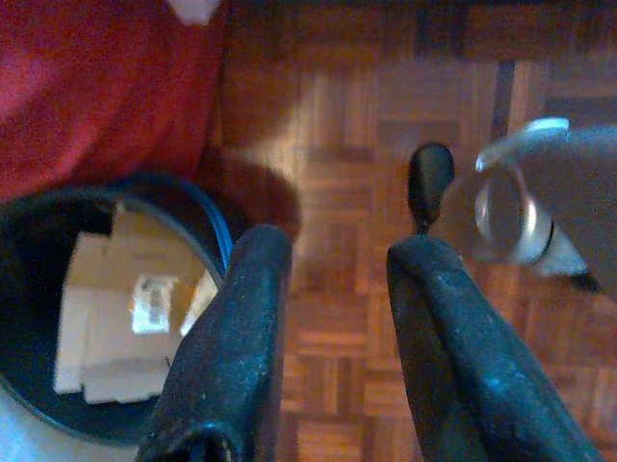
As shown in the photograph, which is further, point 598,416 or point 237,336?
point 598,416

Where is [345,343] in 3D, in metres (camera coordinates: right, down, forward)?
(0.062, 0.200, 0.699)

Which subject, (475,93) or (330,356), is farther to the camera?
(330,356)

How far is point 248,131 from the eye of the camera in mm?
624

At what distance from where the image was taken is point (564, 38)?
0.564 metres

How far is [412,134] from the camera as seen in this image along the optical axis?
612 mm

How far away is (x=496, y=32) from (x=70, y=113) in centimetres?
56.7

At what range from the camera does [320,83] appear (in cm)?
60.1

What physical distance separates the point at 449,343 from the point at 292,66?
0.600 meters

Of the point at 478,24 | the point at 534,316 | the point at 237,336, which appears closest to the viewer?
the point at 237,336

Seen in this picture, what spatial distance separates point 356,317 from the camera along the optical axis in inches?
26.96

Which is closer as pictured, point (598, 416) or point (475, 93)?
point (475, 93)

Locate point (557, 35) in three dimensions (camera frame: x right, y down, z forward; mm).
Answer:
(359, -286, 564)

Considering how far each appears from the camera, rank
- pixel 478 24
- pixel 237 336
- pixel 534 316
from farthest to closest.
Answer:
pixel 534 316, pixel 478 24, pixel 237 336

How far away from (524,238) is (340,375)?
53.7cm

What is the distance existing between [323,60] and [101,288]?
1.454 feet

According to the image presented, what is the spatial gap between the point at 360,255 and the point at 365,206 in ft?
0.275

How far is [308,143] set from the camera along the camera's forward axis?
625mm

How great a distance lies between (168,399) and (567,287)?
738mm

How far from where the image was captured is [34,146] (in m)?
0.319

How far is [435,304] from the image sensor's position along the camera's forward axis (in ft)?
0.226

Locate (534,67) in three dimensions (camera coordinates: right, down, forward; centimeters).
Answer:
(33.4, -24.4, 57.8)

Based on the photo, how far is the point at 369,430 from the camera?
74.7 centimetres
